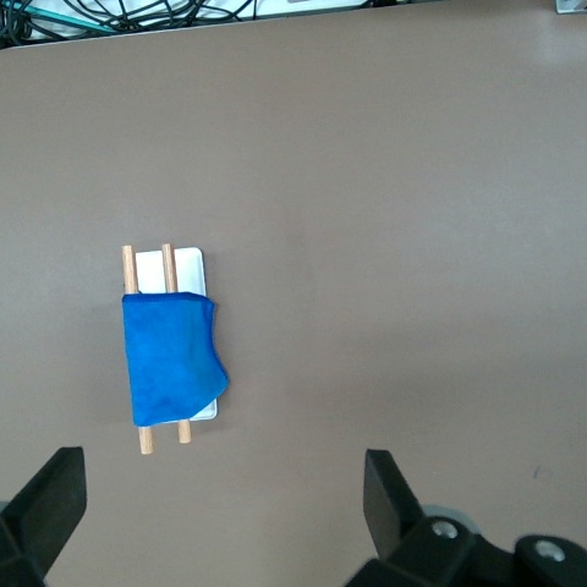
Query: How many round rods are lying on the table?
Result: Two rods
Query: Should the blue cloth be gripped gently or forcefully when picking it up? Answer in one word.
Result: Gently
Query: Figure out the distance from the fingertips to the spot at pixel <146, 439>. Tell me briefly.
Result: Something like 41.5 cm.
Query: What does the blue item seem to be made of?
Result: It seems to be made of soft fabric.
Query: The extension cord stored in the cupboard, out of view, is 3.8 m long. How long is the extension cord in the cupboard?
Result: 3.8 m
